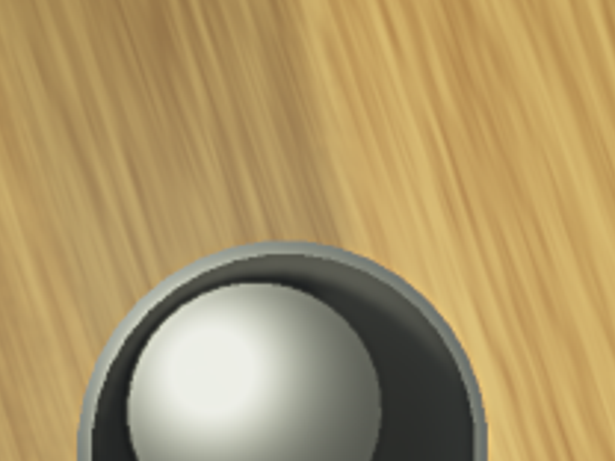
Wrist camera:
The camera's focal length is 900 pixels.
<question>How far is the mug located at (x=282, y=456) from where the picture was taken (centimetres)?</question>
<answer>It's about 29.4 cm away.</answer>
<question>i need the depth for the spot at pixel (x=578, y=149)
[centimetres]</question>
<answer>That's 32.3 cm.</answer>
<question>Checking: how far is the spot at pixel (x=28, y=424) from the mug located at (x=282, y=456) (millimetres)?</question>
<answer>That's roughly 84 mm.</answer>
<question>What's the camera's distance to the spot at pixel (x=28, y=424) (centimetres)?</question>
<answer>Maybe 28.9 cm.</answer>
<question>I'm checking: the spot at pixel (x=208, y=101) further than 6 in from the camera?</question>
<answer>yes</answer>
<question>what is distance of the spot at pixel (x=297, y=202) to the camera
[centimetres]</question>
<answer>Maybe 30.9 cm.</answer>
